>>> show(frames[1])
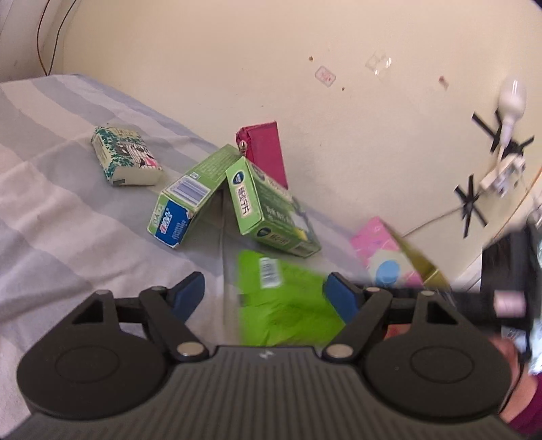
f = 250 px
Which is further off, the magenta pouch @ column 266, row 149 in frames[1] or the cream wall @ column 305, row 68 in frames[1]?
cream wall
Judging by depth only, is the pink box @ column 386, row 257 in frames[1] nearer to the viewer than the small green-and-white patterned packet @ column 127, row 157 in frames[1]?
no
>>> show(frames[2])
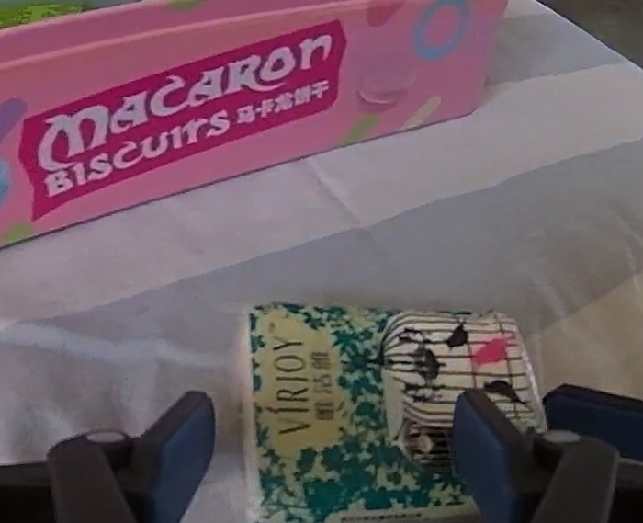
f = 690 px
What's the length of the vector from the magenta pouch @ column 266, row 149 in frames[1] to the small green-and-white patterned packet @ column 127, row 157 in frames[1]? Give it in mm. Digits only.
159
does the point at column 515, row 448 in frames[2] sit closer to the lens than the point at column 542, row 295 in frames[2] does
yes
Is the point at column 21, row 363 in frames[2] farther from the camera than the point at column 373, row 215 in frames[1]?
no
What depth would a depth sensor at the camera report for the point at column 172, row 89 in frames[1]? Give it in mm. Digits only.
373
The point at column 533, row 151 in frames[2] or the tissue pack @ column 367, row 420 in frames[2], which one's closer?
tissue pack @ column 367, row 420 in frames[2]
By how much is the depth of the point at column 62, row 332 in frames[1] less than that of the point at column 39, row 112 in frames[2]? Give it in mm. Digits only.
112
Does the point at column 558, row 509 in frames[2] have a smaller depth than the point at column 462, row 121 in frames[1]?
yes
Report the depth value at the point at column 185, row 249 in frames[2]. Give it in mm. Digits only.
204
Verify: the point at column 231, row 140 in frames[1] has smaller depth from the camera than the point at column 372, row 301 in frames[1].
no
